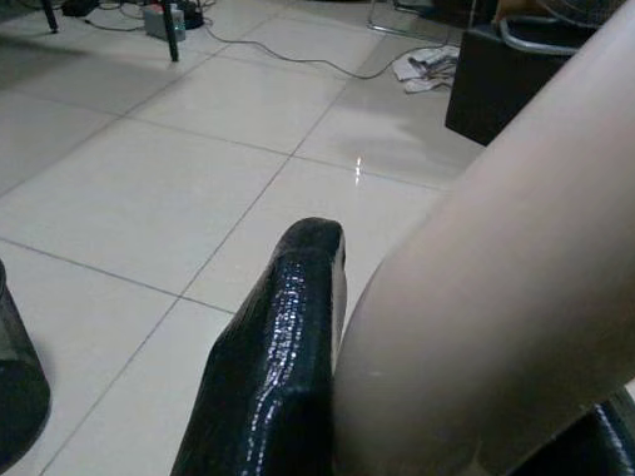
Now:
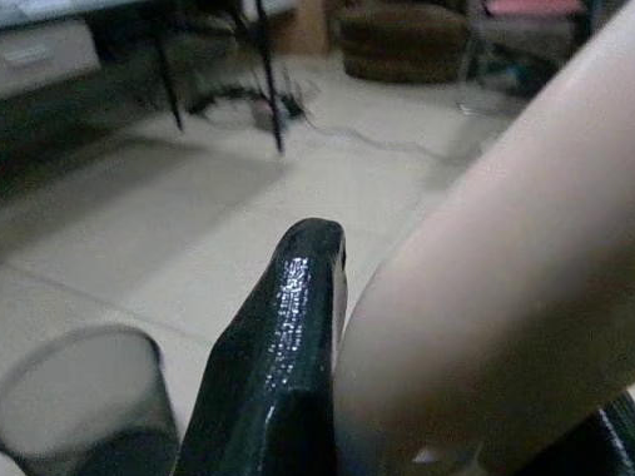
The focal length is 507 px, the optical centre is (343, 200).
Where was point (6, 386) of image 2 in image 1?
out of view
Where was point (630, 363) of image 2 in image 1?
on the gripper
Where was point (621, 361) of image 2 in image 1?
on the gripper
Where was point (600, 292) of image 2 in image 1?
on the gripper
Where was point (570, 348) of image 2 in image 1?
on the gripper
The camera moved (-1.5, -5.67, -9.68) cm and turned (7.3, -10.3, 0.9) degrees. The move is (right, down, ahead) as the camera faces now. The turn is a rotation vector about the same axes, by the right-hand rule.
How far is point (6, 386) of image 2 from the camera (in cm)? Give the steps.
In image 1: out of view, so can't triangulate
Depth by eye ≈ 80.3 cm
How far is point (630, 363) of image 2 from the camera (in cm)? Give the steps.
In image 1: it moves with the camera, so can't triangulate
Depth by eye ≈ 7.6 cm
